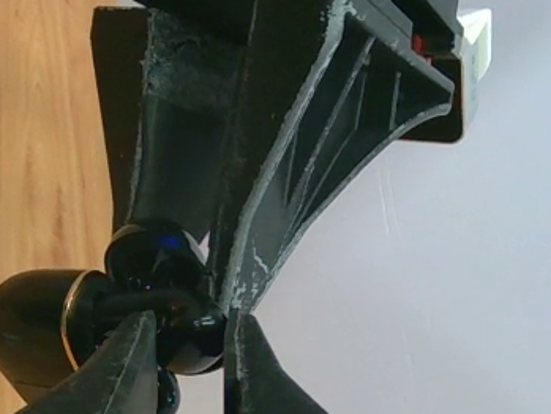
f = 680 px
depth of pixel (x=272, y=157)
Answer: About 15.2 cm
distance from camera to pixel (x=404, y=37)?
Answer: About 18.4 cm
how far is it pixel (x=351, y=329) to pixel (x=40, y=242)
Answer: About 27.1 cm
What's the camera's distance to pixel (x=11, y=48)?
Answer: About 51.1 cm
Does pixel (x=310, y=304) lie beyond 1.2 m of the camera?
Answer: No
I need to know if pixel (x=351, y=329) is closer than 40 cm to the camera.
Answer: No
